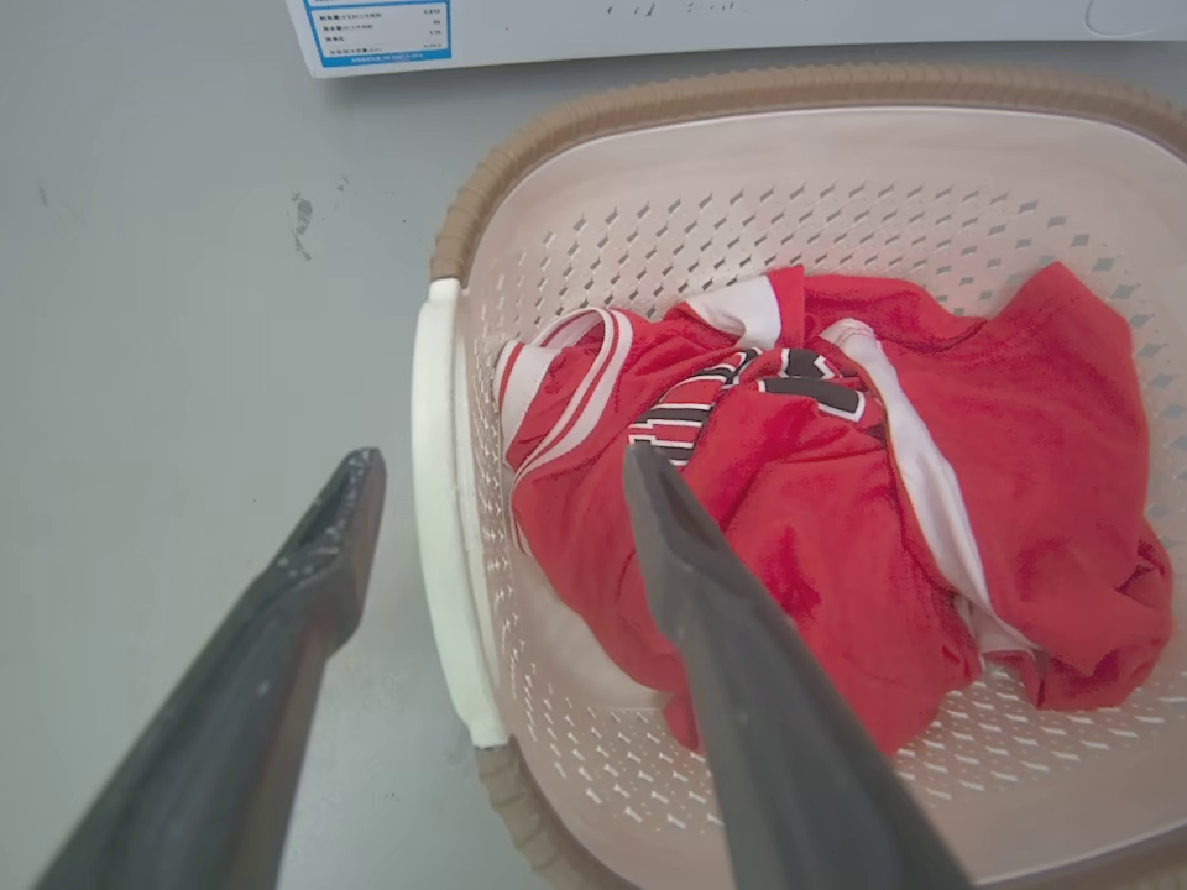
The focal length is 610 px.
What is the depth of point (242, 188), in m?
0.36
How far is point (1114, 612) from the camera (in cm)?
21.5
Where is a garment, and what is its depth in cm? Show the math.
Position in the image: (843, 493)
Opposite edges: (537, 562), (1148, 459)
Apparent size = √((1148 - 537)² + (562 - 459)²) = 620 px
True size ≈ 25.9 cm
Distance from the camera = focal length · true size / apparent size = 610 · 25.9 / 620 = 25.5 cm
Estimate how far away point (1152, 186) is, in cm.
21.3
